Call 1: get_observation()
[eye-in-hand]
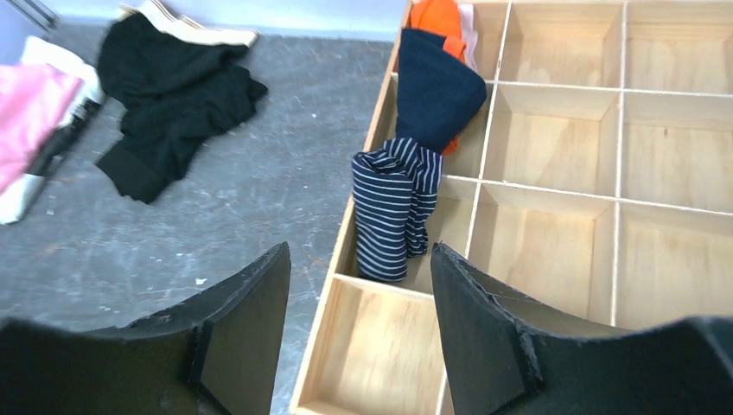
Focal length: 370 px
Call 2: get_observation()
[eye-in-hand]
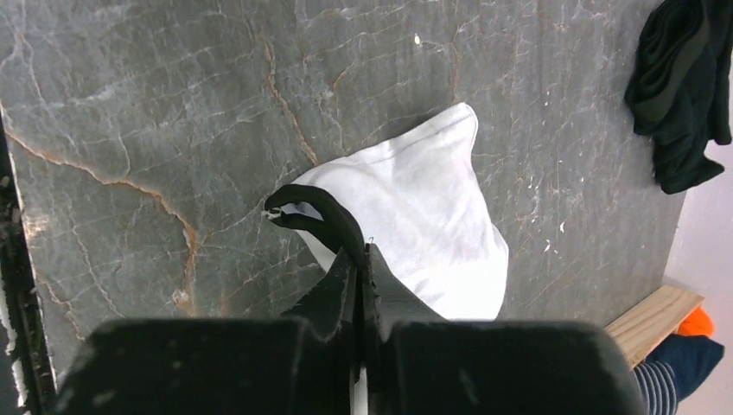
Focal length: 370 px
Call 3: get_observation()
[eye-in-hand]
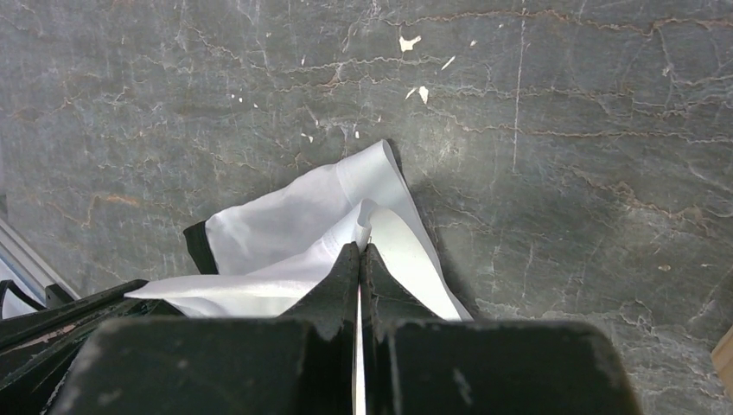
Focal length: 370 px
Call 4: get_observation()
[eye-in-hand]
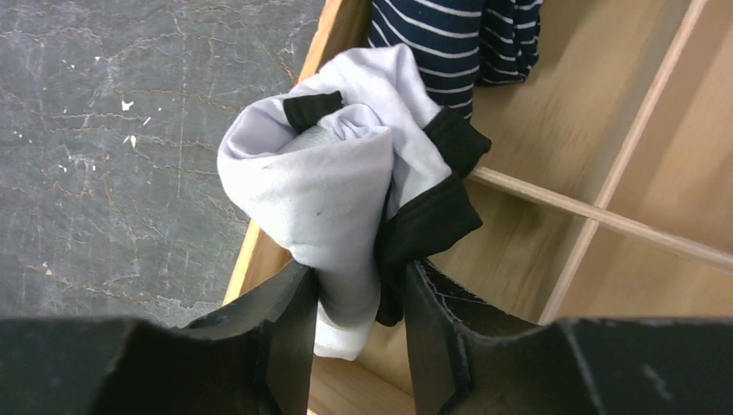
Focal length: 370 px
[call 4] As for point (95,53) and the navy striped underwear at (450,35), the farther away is point (95,53).
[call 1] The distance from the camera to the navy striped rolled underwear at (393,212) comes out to 317mm.
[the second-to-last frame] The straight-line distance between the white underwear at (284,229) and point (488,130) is 132mm.
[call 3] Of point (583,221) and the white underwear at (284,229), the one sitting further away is the white underwear at (284,229).
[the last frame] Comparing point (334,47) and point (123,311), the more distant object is point (123,311).
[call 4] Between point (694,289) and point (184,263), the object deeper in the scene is point (184,263).
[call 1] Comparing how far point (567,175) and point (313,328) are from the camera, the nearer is point (313,328).
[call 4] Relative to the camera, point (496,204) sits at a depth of 162mm.
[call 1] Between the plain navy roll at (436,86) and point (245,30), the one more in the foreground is the plain navy roll at (436,86).
